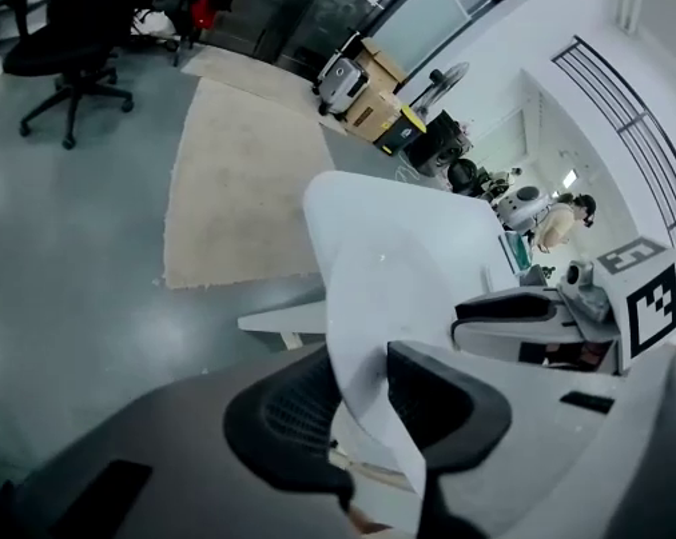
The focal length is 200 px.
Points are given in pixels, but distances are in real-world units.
distance from the spot at (211,247) to the spot at (528,99) is roughly 5.56 m
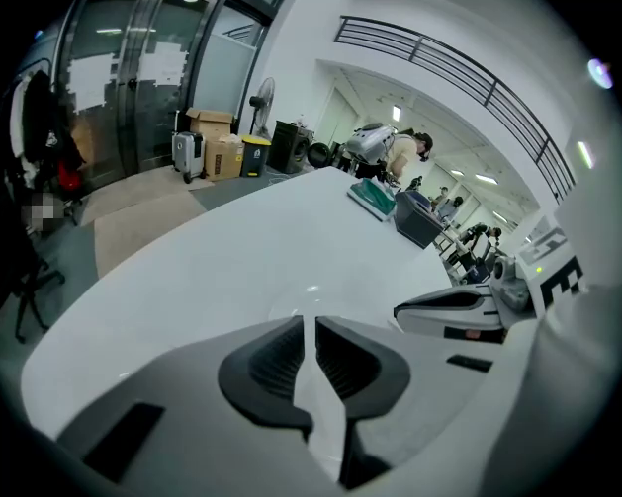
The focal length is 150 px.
distance from the spot at (240,150) to the round white plate at (309,301) is roughly 2.18 m
